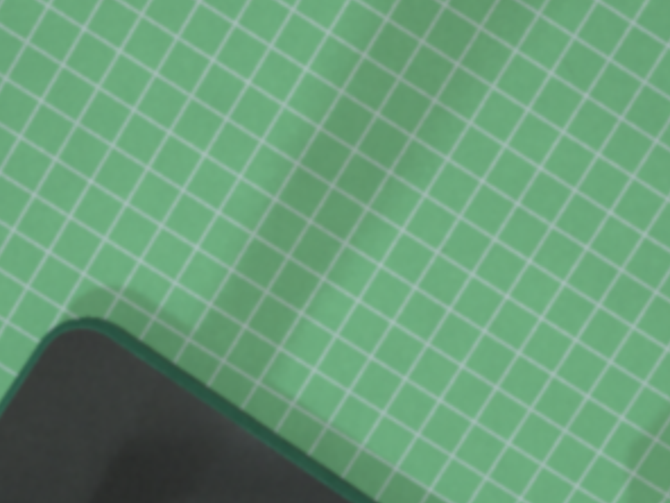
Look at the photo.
The distance separating the surface at (23,73) and the surface at (347,377) is roughly 9 cm.
The surface at (23,73) appears at a camera distance of 18 cm.
The actual distance between the surface at (492,404) and the surface at (621,171) is close to 5 cm.
Going straight from the surface at (109,363) to the surface at (573,62) covers 11 cm.
